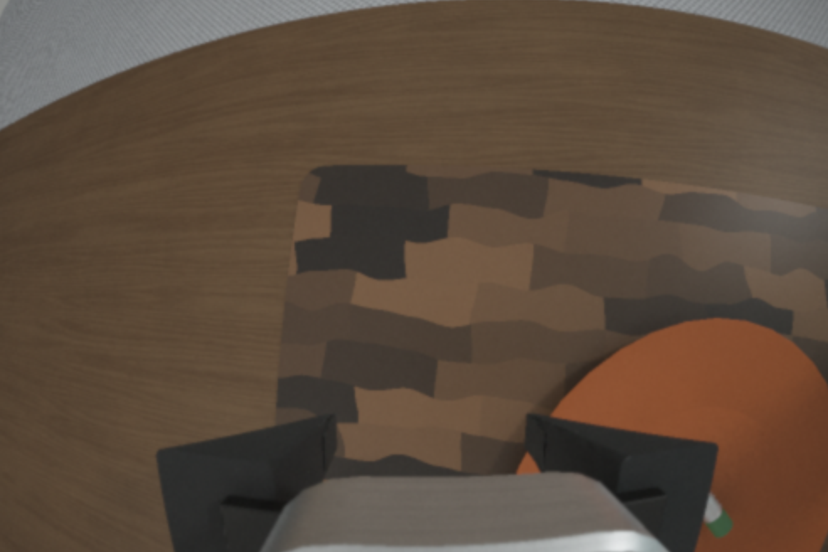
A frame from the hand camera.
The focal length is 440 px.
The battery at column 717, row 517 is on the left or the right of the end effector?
Right for the battery at column 717, row 517.
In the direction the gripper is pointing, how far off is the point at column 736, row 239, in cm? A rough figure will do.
5 cm more.
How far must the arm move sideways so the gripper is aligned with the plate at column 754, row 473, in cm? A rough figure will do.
20 cm to the right to line up with the plate at column 754, row 473.
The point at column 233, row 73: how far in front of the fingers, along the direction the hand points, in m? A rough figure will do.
Approximately 0.13 m.
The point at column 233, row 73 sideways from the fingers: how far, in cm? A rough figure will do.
15 cm to the left, roughly.
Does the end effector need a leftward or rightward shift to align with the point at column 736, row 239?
Hmm, right.
